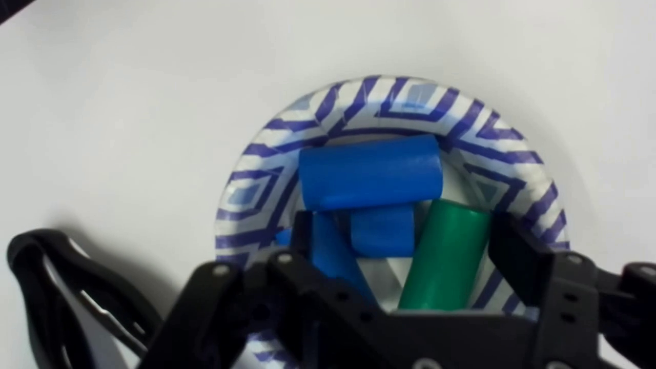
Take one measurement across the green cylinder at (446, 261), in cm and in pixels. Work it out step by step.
True size ≈ 2.7 cm
Edge pixels: (415, 251), (477, 271)
Size in the image = √((477 - 415)² + (271 - 251)²) = 65 px
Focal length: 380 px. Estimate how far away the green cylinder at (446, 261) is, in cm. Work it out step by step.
Distance = focal length × true size / size in the image = 380 × 2.7 / 65 = 15.8 cm
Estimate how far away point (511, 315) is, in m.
0.097
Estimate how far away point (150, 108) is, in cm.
20.6
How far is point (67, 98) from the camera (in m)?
0.213
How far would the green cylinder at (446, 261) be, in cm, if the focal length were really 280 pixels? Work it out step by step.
Distance = focal length × true size / size in the image = 280 × 2.7 / 65 = 11.6 cm
